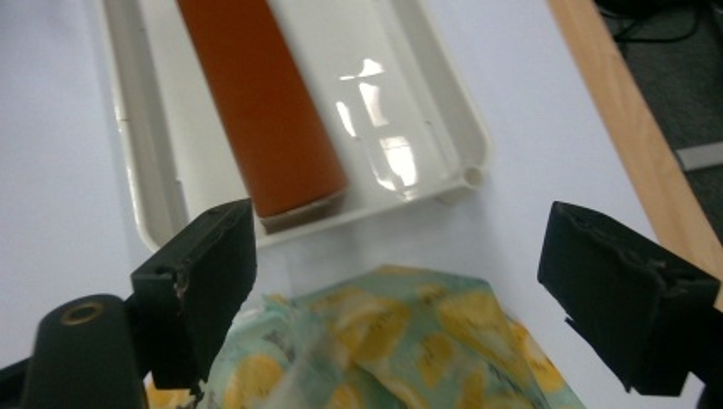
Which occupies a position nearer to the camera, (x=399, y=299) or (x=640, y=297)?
(x=640, y=297)

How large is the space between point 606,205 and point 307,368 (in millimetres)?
266

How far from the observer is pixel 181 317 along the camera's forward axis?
0.210ft

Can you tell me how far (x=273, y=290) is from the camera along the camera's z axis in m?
0.222

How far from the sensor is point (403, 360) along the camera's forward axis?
192 mm

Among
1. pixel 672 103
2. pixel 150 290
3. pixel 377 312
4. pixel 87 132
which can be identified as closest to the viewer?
pixel 150 290

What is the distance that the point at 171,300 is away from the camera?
0.205 ft

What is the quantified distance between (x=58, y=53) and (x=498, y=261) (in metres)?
0.322

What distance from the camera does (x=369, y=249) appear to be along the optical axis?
0.788ft

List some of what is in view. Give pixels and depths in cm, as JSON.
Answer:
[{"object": "bag", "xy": [401, 341], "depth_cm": 19.4}]

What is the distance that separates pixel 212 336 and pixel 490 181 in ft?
0.784

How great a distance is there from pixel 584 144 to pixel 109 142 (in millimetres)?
343

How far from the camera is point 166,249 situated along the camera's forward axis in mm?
70

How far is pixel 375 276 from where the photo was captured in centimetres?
16.9

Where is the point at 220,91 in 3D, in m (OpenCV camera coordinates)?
(-0.072, -0.059, 0.191)

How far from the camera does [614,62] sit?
35.9cm

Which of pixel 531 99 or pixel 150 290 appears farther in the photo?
pixel 531 99

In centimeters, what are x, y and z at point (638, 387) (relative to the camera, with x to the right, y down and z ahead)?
(5.2, 3.4, 6.8)
